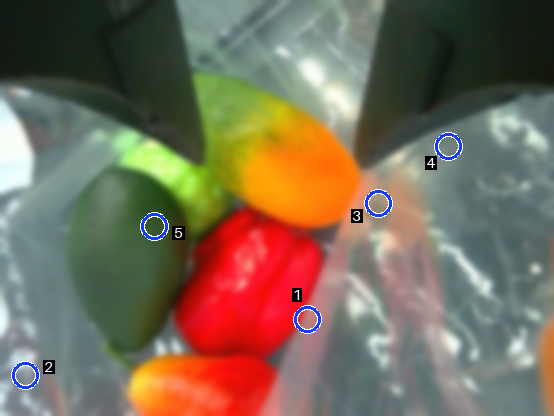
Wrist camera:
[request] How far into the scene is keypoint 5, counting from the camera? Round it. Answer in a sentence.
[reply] The range from the camera to keypoint 5 is 16 cm.
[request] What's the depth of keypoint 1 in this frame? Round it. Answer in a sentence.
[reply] Keypoint 1 has a depth from the camera of 24 cm.
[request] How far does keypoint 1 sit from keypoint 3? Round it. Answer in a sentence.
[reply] Measured in 3D, the distance from keypoint 3 to keypoint 1 is 10 cm.
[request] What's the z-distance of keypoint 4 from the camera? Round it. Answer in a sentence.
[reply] Keypoint 4 appears at a camera distance of 25 cm.
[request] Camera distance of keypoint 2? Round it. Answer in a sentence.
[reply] Measured from the camera, keypoint 2 is 27 cm away.
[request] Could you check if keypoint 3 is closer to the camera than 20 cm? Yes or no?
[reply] No
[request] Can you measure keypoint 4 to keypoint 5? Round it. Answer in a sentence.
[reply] A straight line from keypoint 4 to keypoint 5 would be 22 cm long.
